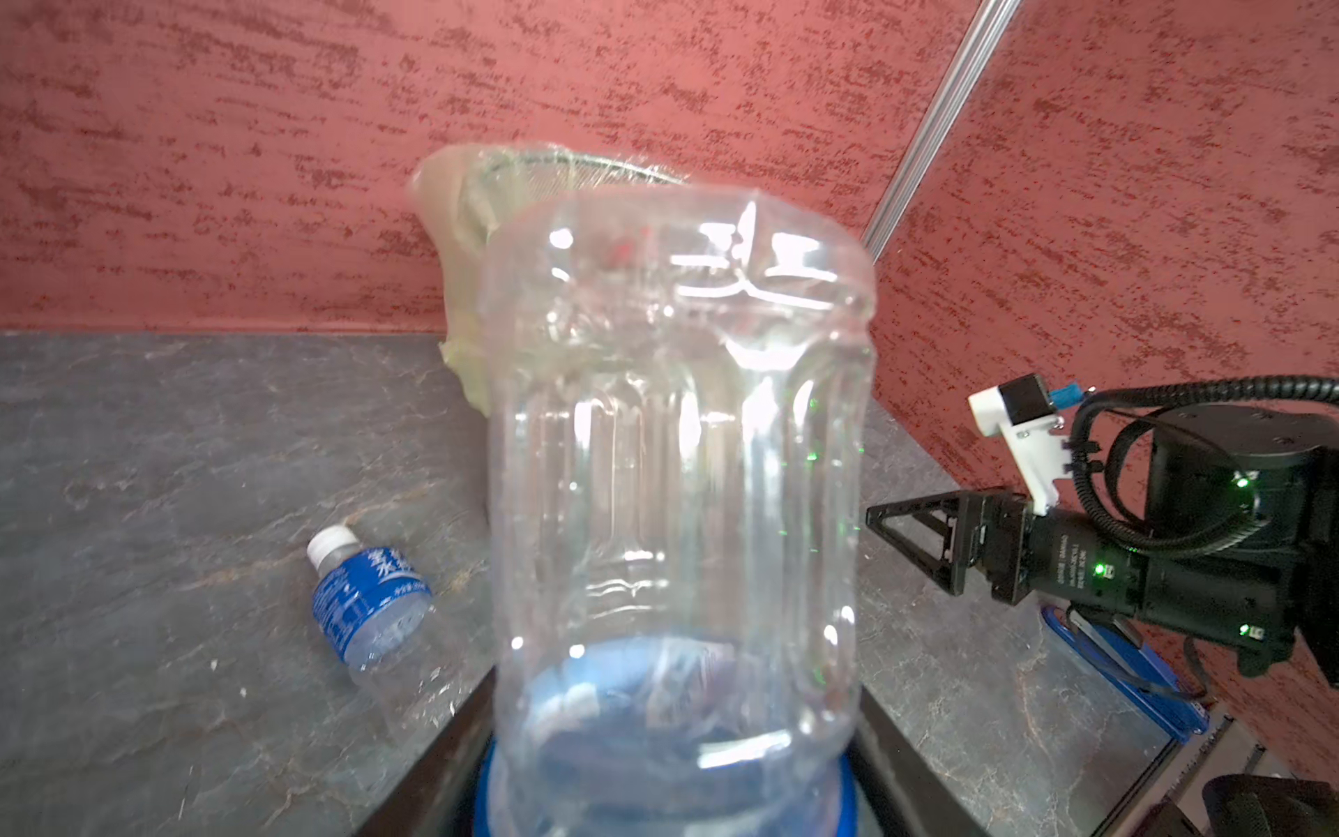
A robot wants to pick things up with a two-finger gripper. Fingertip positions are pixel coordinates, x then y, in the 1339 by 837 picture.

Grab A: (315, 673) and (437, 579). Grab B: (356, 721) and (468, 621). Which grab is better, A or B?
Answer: A

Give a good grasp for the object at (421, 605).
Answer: [[309, 646], [426, 575]]

